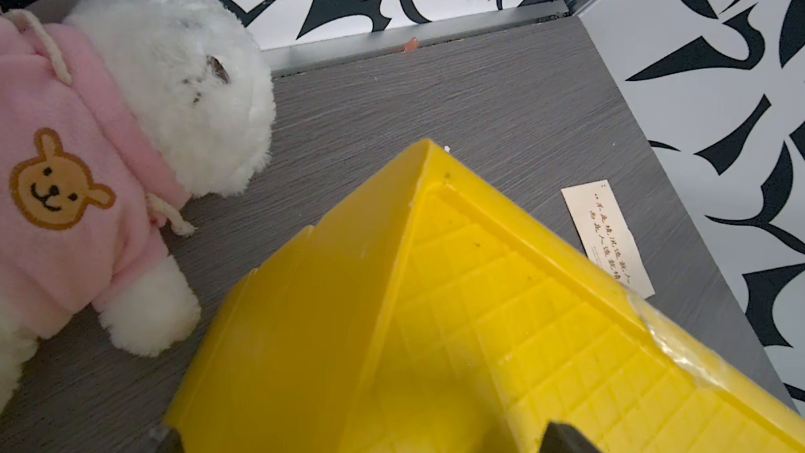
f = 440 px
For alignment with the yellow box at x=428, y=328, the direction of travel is right.
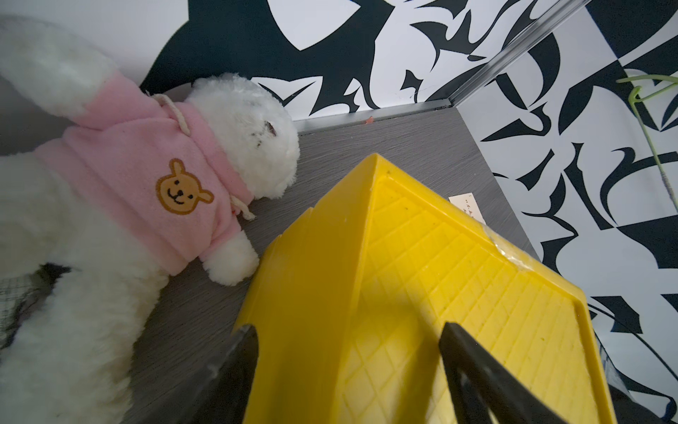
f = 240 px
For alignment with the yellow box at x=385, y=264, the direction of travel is right.
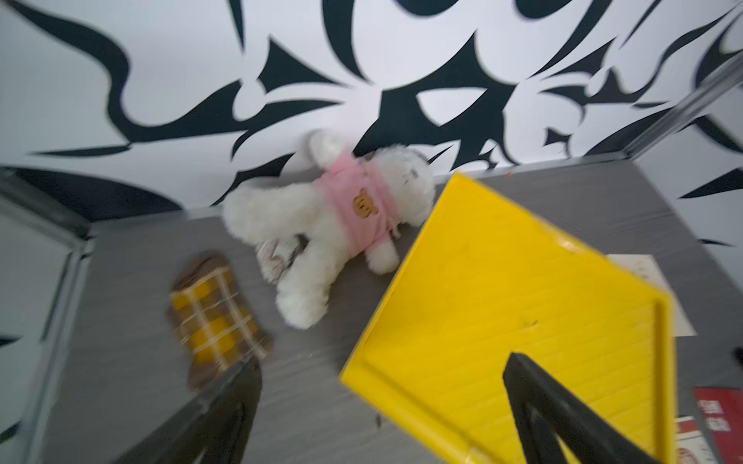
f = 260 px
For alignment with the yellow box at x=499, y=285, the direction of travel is right.
